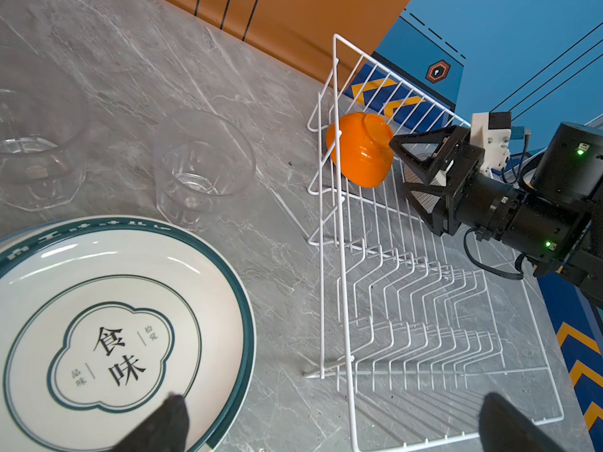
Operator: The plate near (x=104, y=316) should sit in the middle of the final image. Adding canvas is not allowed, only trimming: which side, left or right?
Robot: right
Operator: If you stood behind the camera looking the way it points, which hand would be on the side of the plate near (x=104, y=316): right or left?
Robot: left
